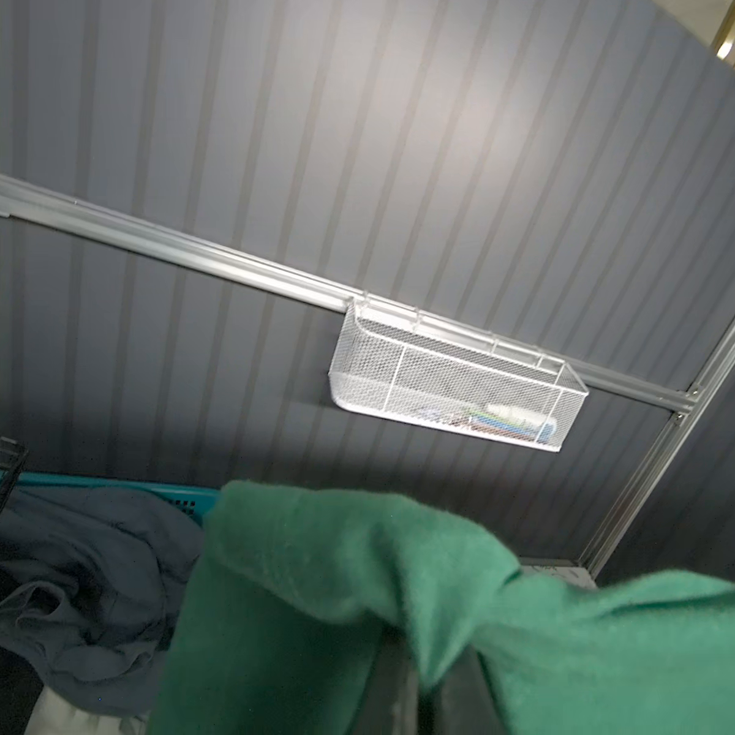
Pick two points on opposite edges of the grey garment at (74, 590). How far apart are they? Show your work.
Real size ≈ 22.3 cm
Endpoints: (46, 684), (106, 488)
Apparent size = √((106 - 46)² + (684 - 488)²) = 205 px
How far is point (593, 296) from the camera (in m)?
0.723
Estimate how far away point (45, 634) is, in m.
0.390
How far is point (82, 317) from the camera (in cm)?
53.6
